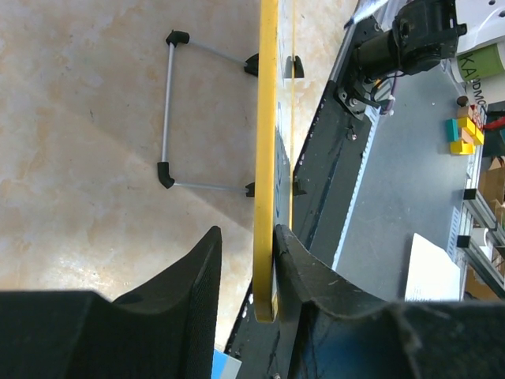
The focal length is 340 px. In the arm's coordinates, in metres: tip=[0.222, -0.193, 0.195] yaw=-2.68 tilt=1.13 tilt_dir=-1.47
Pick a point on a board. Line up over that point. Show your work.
Board: pixel (274, 167)
Where the gripper would land: (120, 235)
Error right in the image ≈ -0.011 m (as if seen from straight overhead; perspective puts the point's pixel right of the landing spot)
Error up in the image ≈ 0.023 m
Image right, in the arm's axes = (cos(yaw), sin(yaw)) = (cos(-2.68), sin(-2.68)) = (-0.895, -0.445)
Image up, in the arm's axes = (-sin(yaw), cos(yaw)) = (0.445, -0.895)
Move = error right * image right + error up * image up = -0.011 * (-0.895, -0.445) + 0.023 * (0.445, -0.895) = (0.020, -0.016) m
New position = tip + move = (0.222, -0.193) + (0.020, -0.016) = (0.242, -0.209) m
Distance to move = sqrt(0.020^2 + (-0.016)^2) = 0.026 m
Lined up before moving (within 0.02 m)? 0.026 >= 0.02, so no
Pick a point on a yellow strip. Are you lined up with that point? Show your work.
Yellow strip: pixel (267, 96)
Where the gripper would land: (120, 235)
Error right in the image ≈ -0.016 m (as if seen from straight overhead; perspective puts the point's pixel right of the landing spot)
Error up in the image ≈ 0.048 m
Image right, in the arm's axes = (cos(yaw), sin(yaw)) = (cos(-2.68), sin(-2.68)) = (-0.895, -0.445)
Image up, in the arm's axes = (-sin(yaw), cos(yaw)) = (0.445, -0.895)
Move = error right * image right + error up * image up = -0.016 * (-0.895, -0.445) + 0.048 * (0.445, -0.895) = (0.036, -0.036) m
New position = tip + move = (0.222, -0.193) + (0.036, -0.036) = (0.258, -0.229) m
Distance to move = sqrt(0.036^2 + (-0.036)^2) = 0.051 m
Lined up (within 0.02 m)? 0.051 >= 0.02, so no
